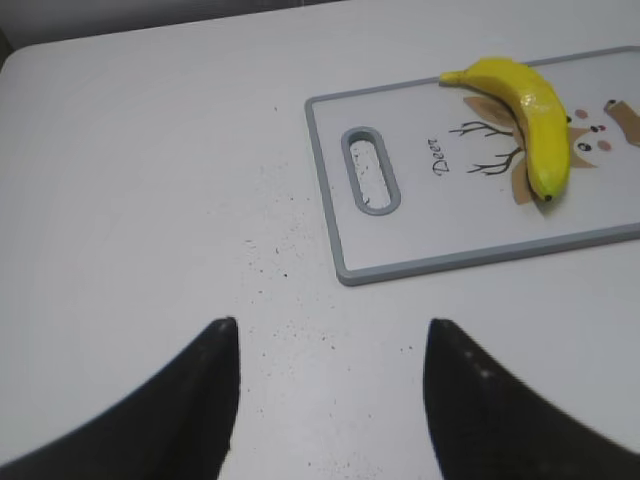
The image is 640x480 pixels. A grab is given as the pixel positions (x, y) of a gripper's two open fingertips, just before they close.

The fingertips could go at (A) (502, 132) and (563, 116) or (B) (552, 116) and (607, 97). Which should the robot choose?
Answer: A

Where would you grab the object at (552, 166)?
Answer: [[490, 129], [566, 104]]

